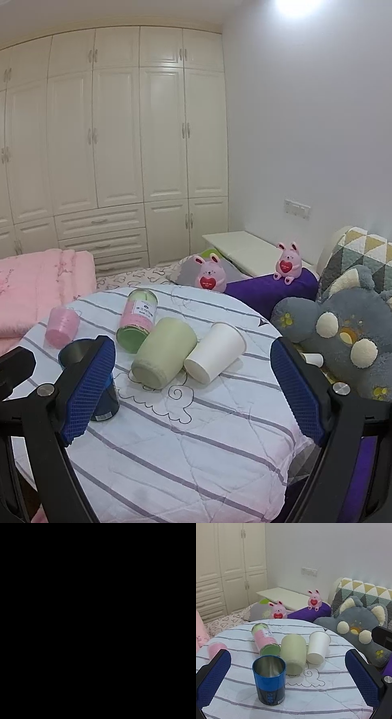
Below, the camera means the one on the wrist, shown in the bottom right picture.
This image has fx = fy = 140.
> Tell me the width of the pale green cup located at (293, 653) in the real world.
7.1 centimetres.
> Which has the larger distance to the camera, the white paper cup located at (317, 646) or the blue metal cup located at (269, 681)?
The white paper cup.
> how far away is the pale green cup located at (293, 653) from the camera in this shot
34.7 centimetres.
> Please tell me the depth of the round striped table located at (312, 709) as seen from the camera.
24.4 centimetres.
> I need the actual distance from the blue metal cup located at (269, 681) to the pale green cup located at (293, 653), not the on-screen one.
13.2 centimetres.
